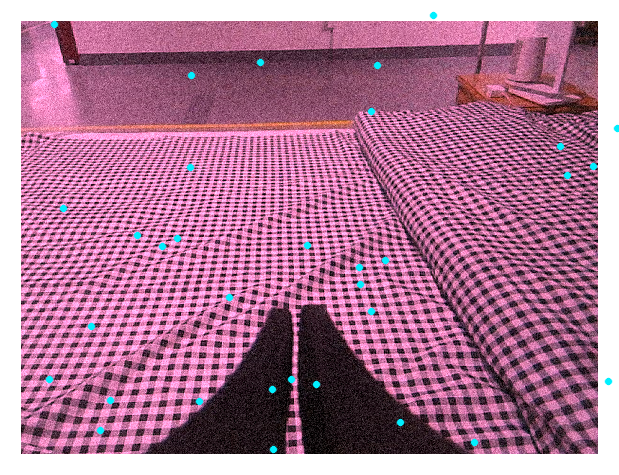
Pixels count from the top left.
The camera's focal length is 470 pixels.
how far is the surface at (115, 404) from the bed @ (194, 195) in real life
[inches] ~22.9 inches
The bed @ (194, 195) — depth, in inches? The camera is 43.1 inches from the bed @ (194, 195).
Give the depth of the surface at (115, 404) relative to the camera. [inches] Its depth is about 23.8 inches.
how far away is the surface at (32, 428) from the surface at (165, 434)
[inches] Close to 6.2 inches.
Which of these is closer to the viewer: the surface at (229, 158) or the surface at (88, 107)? The surface at (229, 158) is closer to the camera.
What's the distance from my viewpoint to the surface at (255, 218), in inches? Roughly 39.4 inches from the viewpoint.
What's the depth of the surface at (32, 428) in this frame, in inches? About 22.1 inches.
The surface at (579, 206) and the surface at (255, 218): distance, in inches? Around 24.4 inches.
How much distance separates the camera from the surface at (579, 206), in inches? That's 33.8 inches.
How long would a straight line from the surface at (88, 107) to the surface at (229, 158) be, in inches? approx 105.8 inches
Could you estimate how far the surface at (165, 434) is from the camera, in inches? Its depth is about 22.5 inches.
